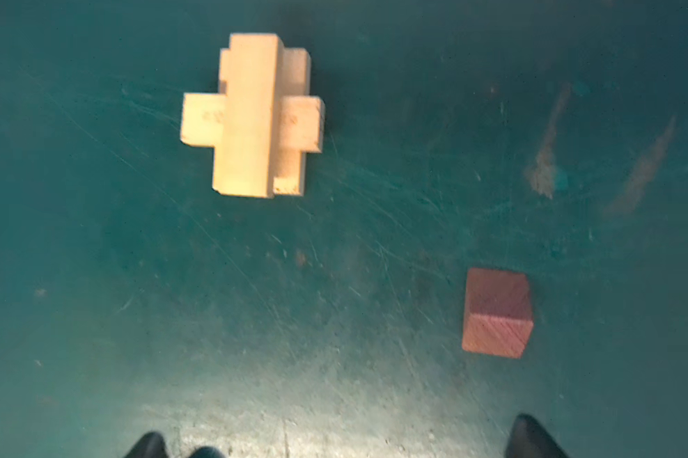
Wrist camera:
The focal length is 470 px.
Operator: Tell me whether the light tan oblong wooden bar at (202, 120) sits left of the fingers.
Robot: Yes
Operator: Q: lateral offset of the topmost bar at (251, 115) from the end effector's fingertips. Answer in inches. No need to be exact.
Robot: About 1 in to the left, I think.
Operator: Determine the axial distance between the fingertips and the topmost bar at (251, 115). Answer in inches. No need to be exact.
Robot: It's 6 in.
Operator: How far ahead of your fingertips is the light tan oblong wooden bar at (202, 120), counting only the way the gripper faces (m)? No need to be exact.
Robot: 0.18 m ahead.
